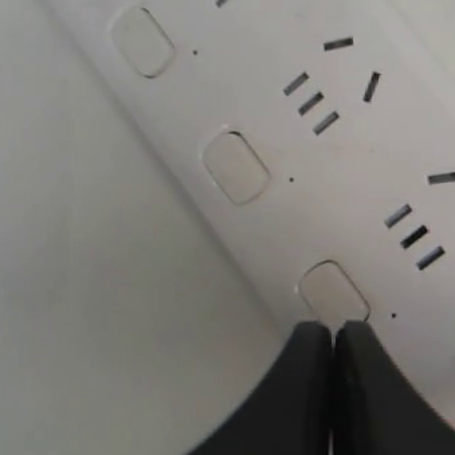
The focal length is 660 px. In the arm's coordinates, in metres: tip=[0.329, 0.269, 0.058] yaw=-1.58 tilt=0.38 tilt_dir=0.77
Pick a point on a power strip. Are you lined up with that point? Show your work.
Power strip: at (359, 189)
Where the gripper would land: (390, 319)
Error right in the image ≈ -0.005 m
Error up in the image ≈ 0.037 m
Image right, in the arm's axes = (cos(yaw), sin(yaw)) = (cos(-1.58), sin(-1.58)) = (-0.009, -1.000)
Image up, in the arm's axes = (-sin(yaw), cos(yaw)) = (1.000, -0.009)
Move = error right × image right + error up × image up = -0.005 × (-0.009, -1.000) + 0.037 × (1.000, -0.009) = (0.037, 0.005) m
Target = tip + move = (0.329, 0.269) + (0.037, 0.005) = (0.366, 0.274) m
Distance to move = √(0.037² + 0.005²) = 0.037 m
Lined up (within 0.02 m)? 0.037 ≥ 0.02, so no
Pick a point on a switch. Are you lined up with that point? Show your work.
Switch: at (141, 39)
Where the gripper would land: (390, 319)
Error right in the image ≈ -0.064 m
Error up in the image ≈ 0.074 m
Image right, in the arm's axes = (cos(yaw), sin(yaw)) = (cos(-1.58), sin(-1.58)) = (-0.009, -1.000)
Image up, in the arm's axes = (-sin(yaw), cos(yaw)) = (1.000, -0.009)
Move = error right × image right + error up × image up = -0.064 × (-0.009, -1.000) + 0.074 × (1.000, -0.009) = (0.075, 0.063) m
Target = tip + move = (0.329, 0.269) + (0.075, 0.063) = (0.404, 0.332) m
Distance to move = √(0.075² + 0.063²) = 0.098 m
Lined up (within 0.02 m)? 0.098 ≥ 0.02, so no
